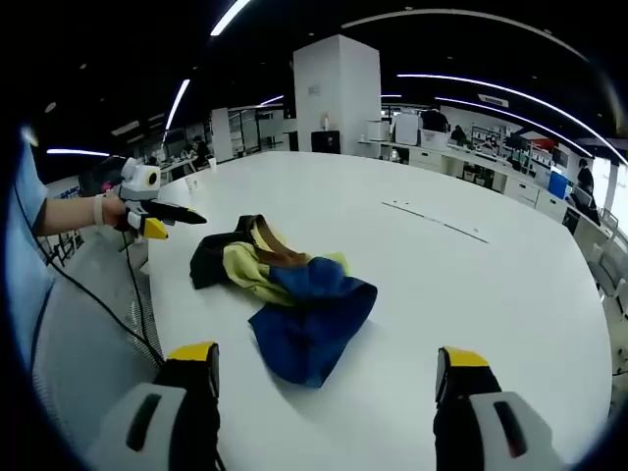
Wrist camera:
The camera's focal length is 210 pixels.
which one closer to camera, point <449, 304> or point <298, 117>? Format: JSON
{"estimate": "point <449, 304>"}

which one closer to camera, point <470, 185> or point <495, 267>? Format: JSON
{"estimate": "point <495, 267>"}

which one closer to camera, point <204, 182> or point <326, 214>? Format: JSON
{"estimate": "point <326, 214>"}

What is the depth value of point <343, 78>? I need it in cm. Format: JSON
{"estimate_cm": 201.7}

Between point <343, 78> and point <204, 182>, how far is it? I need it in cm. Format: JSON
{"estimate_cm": 239.1}

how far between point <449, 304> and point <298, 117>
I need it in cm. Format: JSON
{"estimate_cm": 343.8}

